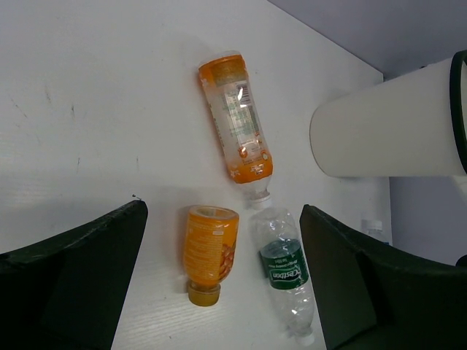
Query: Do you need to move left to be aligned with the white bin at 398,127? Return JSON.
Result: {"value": false}
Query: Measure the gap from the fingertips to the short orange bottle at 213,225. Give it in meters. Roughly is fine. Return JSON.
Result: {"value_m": 0.18}
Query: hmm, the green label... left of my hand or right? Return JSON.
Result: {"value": "right"}
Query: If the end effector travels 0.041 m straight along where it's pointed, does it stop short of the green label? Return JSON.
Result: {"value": true}
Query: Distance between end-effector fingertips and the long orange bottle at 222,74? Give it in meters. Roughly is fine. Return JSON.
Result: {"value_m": 0.26}
